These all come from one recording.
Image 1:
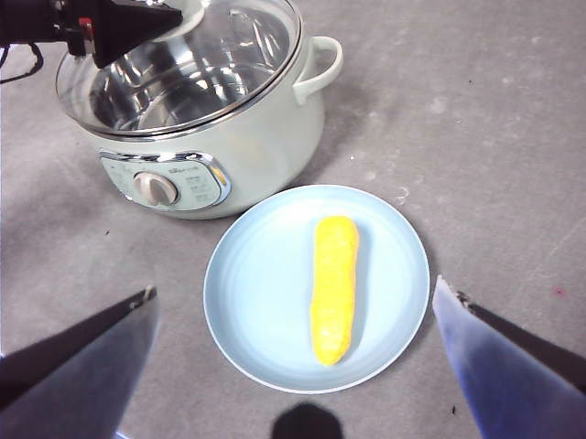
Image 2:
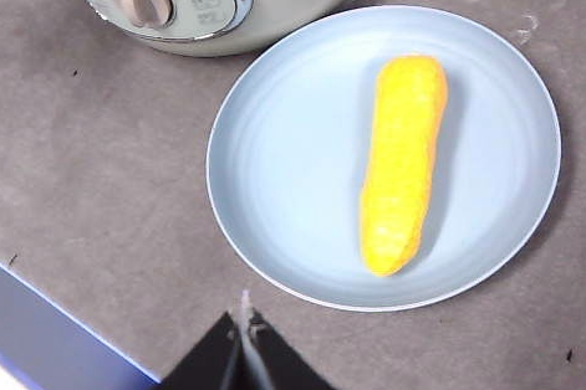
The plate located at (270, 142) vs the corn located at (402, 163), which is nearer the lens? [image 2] corn
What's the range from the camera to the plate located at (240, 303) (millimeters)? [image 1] 378
